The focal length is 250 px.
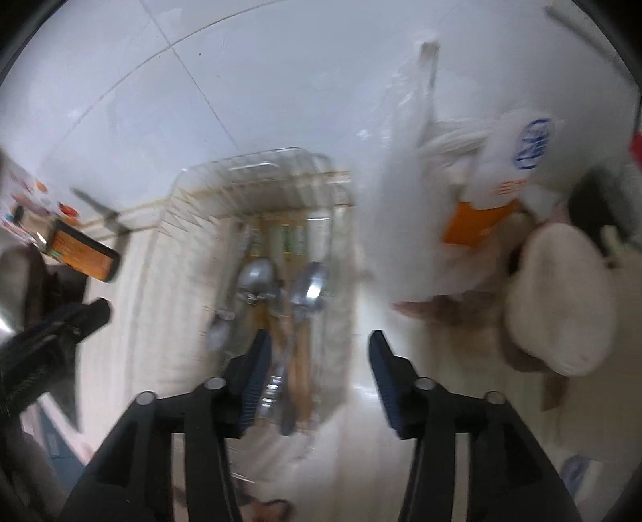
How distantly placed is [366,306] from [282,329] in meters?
0.086

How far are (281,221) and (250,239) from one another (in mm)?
43

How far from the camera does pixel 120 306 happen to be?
30.3cm

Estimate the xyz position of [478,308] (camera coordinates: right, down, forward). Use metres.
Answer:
(0.158, 0.035, 0.209)

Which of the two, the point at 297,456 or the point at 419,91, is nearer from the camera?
the point at 419,91

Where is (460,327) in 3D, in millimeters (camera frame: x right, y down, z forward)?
(136, 53, 209)

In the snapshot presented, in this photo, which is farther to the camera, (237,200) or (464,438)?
(237,200)

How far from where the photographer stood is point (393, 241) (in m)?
0.139

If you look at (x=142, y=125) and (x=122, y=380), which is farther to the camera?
(x=122, y=380)

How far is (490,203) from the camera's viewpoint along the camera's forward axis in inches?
5.02

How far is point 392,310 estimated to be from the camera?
228 mm

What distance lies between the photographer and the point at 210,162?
22.1cm

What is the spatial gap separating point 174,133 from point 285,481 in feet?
1.201

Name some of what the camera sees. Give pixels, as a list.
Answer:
- spoons (309, 289)
- clear tray (257, 161)

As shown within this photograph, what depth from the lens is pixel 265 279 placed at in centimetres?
26.0

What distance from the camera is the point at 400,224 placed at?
0.134 metres

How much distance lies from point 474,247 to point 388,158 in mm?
103

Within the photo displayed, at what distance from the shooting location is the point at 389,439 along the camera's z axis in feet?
0.626
